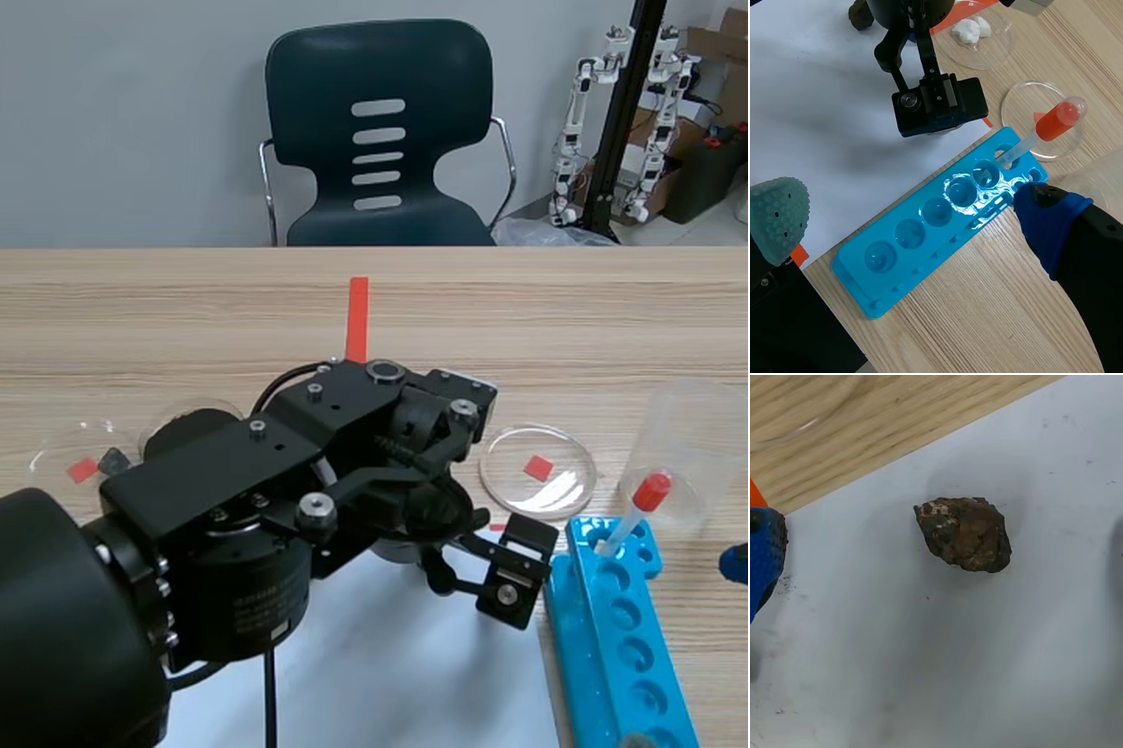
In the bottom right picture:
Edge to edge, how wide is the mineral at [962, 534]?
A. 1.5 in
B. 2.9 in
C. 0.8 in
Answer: C
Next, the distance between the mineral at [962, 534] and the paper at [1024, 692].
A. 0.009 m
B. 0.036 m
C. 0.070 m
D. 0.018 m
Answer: C
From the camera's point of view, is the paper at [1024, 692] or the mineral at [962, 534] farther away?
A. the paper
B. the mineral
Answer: A
